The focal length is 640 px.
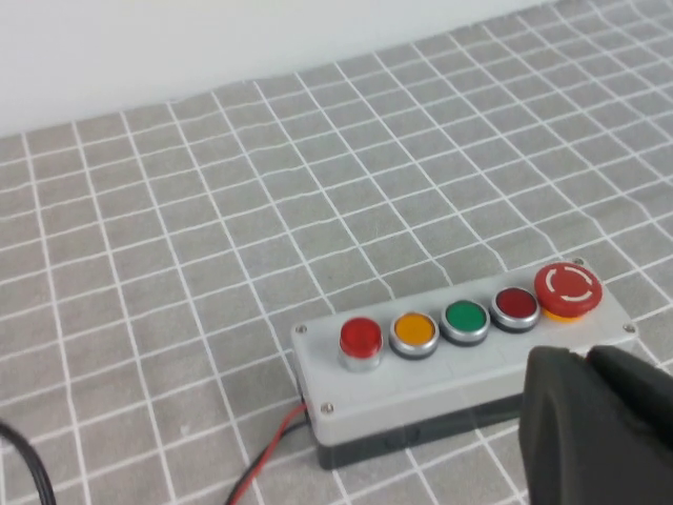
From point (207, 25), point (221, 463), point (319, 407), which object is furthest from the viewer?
point (207, 25)

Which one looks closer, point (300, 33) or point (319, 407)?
point (319, 407)

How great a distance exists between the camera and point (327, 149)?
0.633 metres

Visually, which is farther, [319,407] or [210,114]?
[210,114]

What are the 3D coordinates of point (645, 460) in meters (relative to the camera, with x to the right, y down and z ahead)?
(0.039, 0.025, 0.079)

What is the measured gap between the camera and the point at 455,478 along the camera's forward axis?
15.56 inches

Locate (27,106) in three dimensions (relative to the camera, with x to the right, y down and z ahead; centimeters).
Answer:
(-30.4, -15.6, 64.8)

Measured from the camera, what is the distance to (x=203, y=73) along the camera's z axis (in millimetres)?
695

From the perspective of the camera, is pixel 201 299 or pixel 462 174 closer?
pixel 201 299

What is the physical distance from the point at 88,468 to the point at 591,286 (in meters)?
0.335

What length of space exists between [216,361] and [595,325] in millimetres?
257

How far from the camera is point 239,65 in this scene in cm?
70.6

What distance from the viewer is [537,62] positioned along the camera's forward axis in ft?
2.396

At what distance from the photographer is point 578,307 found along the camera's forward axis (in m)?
0.383

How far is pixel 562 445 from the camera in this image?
8.2 cm

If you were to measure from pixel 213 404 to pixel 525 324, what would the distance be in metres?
0.212

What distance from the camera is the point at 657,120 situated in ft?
2.111

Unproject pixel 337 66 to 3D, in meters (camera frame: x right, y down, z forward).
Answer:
(0.008, -0.226, 0.744)

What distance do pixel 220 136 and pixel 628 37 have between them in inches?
19.51

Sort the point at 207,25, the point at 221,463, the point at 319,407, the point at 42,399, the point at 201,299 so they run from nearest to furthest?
the point at 319,407, the point at 221,463, the point at 42,399, the point at 201,299, the point at 207,25

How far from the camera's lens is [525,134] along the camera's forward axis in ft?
2.096

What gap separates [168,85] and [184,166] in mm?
123

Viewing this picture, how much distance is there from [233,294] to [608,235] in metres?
0.313
